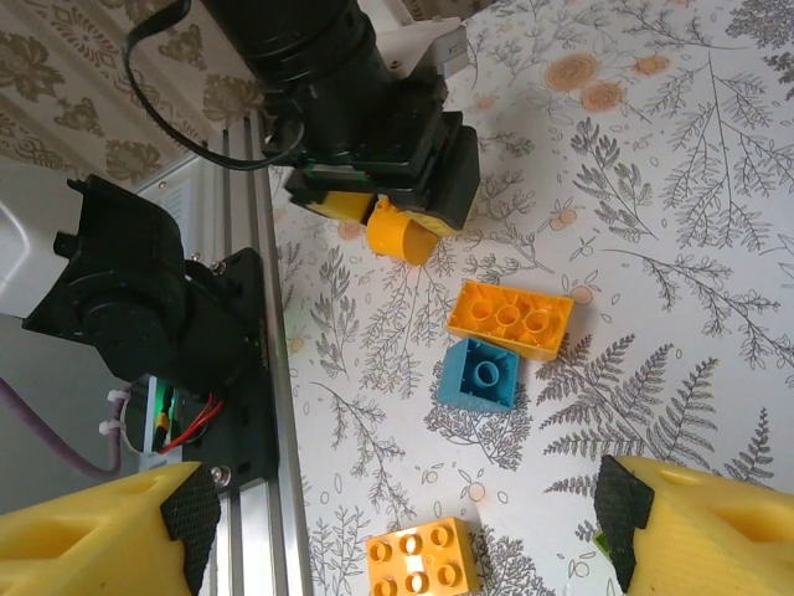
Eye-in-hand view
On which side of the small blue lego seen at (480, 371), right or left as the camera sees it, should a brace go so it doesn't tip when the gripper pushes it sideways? Right.
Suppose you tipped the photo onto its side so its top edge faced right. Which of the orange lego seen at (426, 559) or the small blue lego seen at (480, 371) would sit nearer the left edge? The orange lego.
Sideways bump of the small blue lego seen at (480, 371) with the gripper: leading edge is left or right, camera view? Right.
